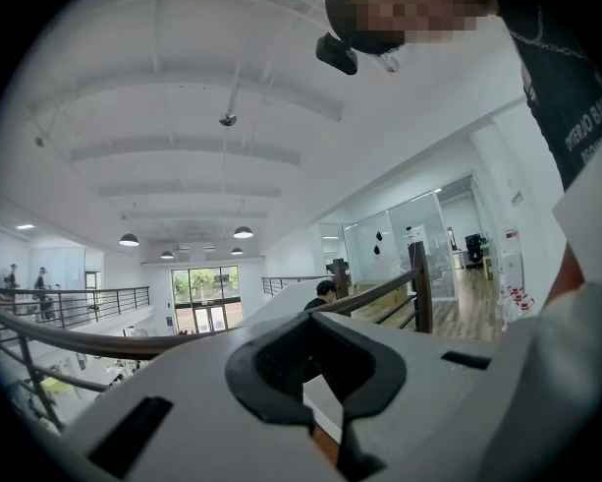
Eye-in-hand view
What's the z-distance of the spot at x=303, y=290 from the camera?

Somewhere near 226.4 cm.

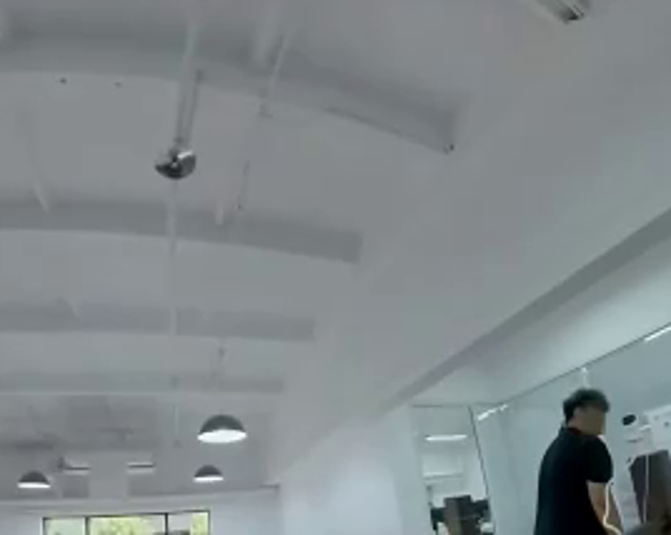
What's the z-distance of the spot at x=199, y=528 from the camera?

Somewhere near 616.3 cm.

